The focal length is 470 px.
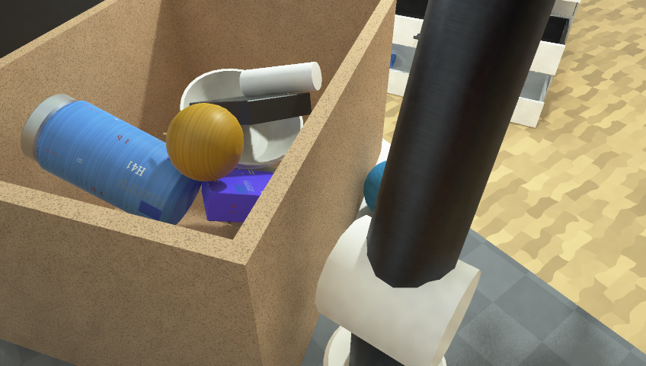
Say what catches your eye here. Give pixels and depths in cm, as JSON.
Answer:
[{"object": "box", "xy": [265, 107], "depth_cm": 42.6}, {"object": "cylinder", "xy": [281, 79], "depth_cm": 46.0}, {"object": "jar", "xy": [107, 158], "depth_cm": 38.2}]

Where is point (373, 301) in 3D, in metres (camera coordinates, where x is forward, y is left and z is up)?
(0.299, -0.032, -0.075)

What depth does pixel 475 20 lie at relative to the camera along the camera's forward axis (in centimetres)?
22.3

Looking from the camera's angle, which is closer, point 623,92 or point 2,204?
point 2,204

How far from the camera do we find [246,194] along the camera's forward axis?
377 mm

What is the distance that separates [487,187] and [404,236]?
4.330 feet

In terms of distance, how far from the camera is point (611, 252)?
1308mm

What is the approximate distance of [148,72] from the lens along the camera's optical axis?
58.8 cm

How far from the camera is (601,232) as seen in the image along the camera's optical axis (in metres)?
1.364

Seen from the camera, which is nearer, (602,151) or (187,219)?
(187,219)

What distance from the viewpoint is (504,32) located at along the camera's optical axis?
22.2 cm

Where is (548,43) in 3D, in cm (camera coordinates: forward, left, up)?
(152.8, -73.4, 45.2)

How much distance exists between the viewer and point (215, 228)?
55.5 cm

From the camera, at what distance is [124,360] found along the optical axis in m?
0.383

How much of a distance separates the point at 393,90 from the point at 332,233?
155.3 cm

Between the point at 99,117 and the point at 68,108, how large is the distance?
0.024 m

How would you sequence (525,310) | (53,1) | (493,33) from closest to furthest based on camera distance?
(493,33) → (525,310) → (53,1)

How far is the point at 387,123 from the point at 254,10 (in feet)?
4.106
